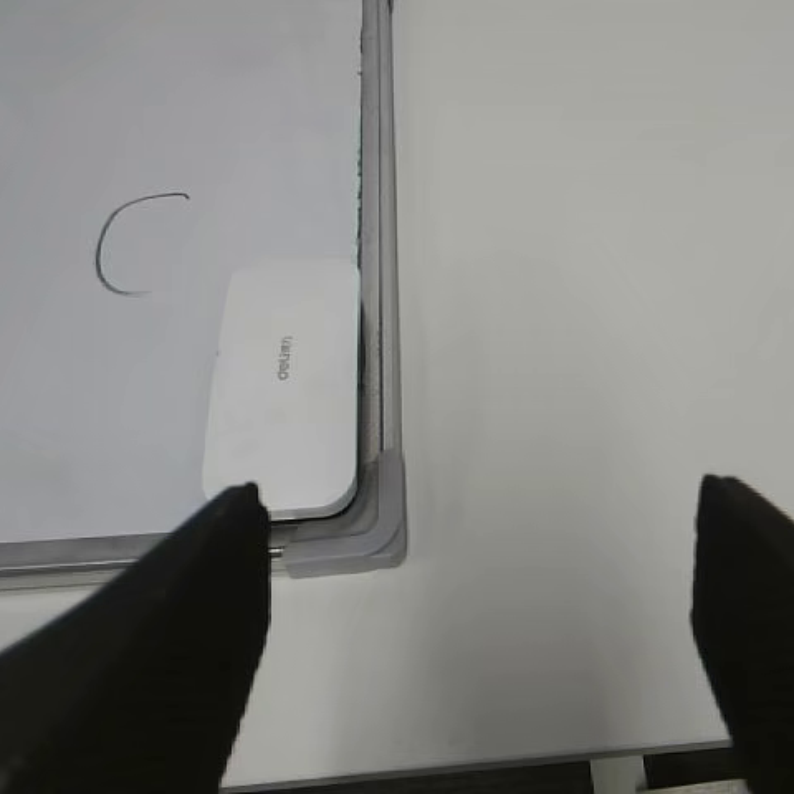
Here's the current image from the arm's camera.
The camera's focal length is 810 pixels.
What's the grasp width for the eraser in meters? A rough figure will do. Roughly 0.06 m.
For this photo, is the white table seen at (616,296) or the grey corner cap closer to the camera? The grey corner cap, by the look of it.
